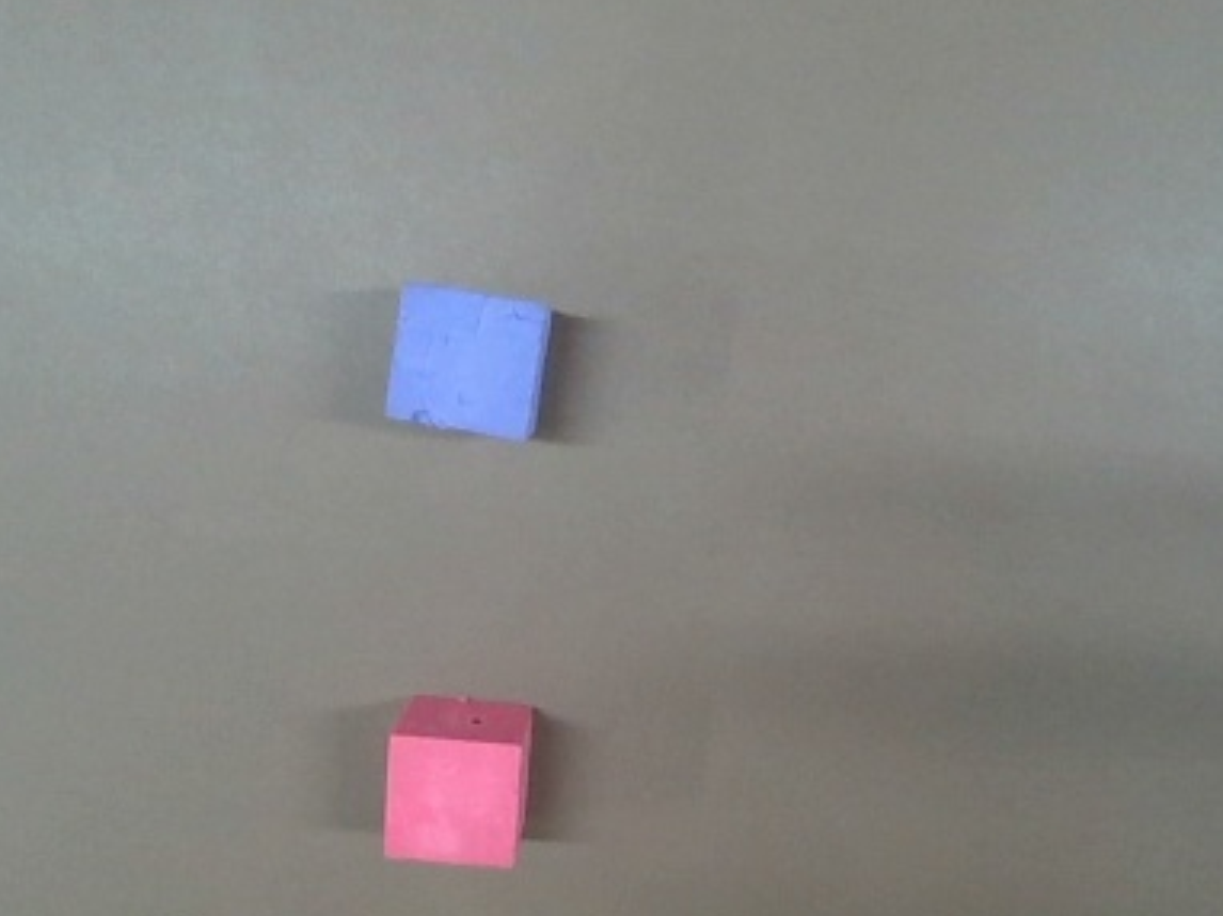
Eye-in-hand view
(1) Tell me the width of the block located at (x=472, y=350) in the real world. I need it in centimeters. Roughly is fine. Spell it out.
Solution: Six centimetres.
(2) What depth does the camera see the block located at (x=472, y=350) at (centimeters)? Roughly is fine. Spell it out.
Solution: Fifty-three centimetres.
